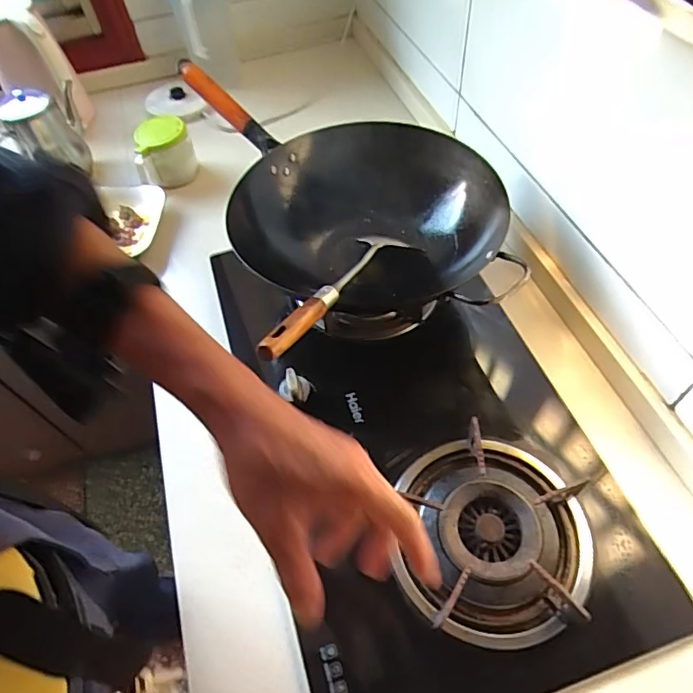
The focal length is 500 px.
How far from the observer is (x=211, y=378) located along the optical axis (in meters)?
0.291

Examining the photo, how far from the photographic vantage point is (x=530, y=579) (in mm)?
517

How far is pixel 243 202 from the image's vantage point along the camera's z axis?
0.655 meters

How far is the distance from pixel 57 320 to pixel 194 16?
0.948 m

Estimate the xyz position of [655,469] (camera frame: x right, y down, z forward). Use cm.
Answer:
(38.1, 15.2, 62.2)

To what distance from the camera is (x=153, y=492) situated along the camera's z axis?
143.5cm

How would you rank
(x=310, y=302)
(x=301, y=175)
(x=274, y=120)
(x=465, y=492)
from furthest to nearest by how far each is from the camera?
(x=274, y=120) > (x=301, y=175) > (x=465, y=492) > (x=310, y=302)

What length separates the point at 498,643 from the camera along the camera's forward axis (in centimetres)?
50.6

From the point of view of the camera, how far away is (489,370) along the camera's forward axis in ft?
3.613

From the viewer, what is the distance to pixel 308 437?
0.303m

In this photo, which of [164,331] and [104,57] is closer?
[164,331]

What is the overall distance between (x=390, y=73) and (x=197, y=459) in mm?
860

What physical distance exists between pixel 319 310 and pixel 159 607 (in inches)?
30.75

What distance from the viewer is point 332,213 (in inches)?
30.01

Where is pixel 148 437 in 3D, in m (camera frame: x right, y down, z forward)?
(-0.516, 0.235, 1.308)

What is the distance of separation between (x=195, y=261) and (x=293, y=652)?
0.621 metres

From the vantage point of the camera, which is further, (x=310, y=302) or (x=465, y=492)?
(x=465, y=492)

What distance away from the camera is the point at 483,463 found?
59.9 cm

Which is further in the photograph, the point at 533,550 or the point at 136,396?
the point at 136,396

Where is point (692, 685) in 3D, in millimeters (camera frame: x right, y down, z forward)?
(336, 329, 489)

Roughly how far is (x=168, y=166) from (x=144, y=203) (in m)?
0.079

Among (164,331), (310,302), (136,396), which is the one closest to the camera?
(164,331)

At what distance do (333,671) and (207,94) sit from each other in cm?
76.3
